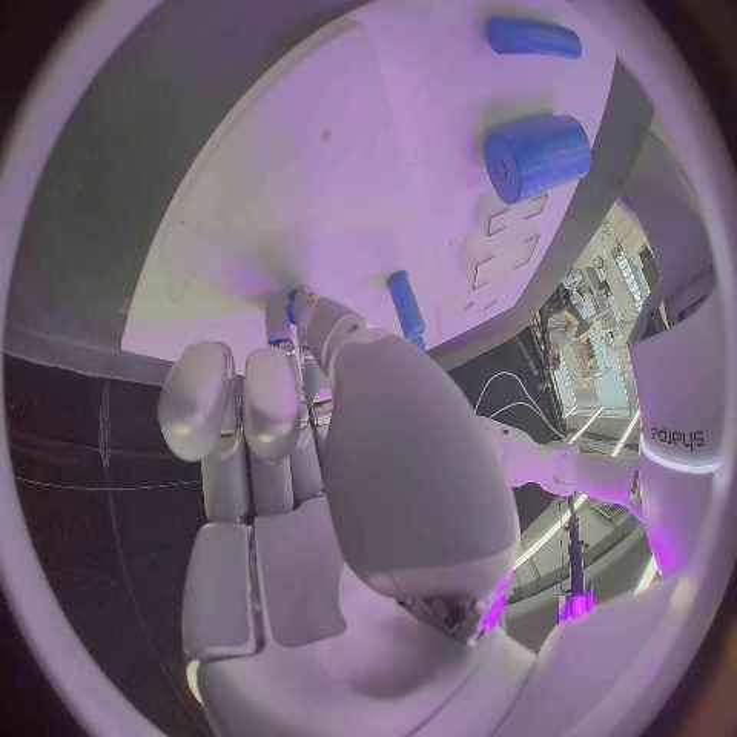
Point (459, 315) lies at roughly twenty-eight centimetres from the camera.
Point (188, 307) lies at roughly twelve centimetres from the camera.
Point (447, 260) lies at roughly seventeen centimetres from the camera.
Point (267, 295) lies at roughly thirteen centimetres from the camera.
